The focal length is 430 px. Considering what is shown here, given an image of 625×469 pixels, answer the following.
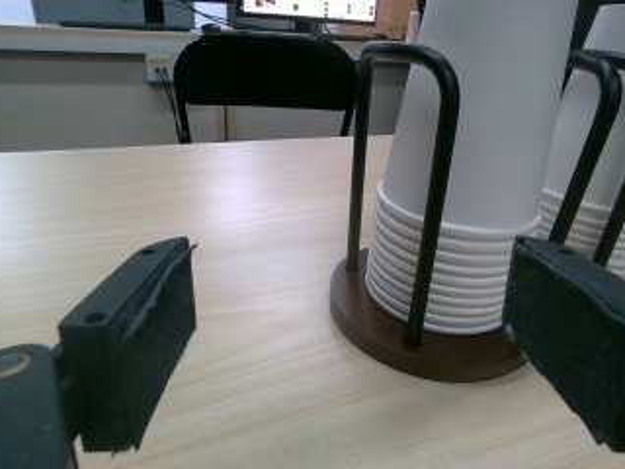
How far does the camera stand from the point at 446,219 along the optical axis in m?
0.173

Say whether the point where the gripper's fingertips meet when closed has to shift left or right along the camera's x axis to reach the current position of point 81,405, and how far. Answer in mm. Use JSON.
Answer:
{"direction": "left", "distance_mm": 42}

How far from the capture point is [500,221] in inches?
6.73

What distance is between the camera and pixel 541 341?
3.39 inches

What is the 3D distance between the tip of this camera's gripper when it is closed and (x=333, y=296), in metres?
0.107

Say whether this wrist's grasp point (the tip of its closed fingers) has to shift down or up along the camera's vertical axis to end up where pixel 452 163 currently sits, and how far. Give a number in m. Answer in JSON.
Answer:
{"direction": "up", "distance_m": 0.035}

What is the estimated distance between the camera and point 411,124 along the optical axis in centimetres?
17.7

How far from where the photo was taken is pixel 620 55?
18.2 cm

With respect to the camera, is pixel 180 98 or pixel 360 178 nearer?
pixel 360 178

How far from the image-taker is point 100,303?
0.215ft

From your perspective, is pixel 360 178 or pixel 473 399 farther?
pixel 360 178

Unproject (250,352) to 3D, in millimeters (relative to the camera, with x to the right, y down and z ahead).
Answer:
(-28, 54, 194)

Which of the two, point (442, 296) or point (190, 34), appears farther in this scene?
point (190, 34)

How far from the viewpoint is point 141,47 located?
1340 millimetres

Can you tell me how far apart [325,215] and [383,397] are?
182 mm

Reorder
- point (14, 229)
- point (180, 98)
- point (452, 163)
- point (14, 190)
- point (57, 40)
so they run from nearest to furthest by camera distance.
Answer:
1. point (452, 163)
2. point (14, 229)
3. point (14, 190)
4. point (180, 98)
5. point (57, 40)

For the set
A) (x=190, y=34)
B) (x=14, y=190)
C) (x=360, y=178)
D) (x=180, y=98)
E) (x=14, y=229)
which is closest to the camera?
(x=360, y=178)

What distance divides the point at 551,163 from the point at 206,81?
908 millimetres

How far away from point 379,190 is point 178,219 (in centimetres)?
17.3

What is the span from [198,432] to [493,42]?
17.6 centimetres

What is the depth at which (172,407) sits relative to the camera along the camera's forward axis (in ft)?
0.538

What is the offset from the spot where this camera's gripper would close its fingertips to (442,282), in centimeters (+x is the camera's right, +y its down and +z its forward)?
(4.7, 1.3, 6.8)

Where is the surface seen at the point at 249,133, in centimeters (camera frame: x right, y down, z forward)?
(-24.3, -38.5, 162.1)

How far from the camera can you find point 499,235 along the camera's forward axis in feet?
0.562

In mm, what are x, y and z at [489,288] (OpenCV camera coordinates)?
(76, 23, 183)

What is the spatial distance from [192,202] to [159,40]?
1231 mm

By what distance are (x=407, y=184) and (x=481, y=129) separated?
37 millimetres
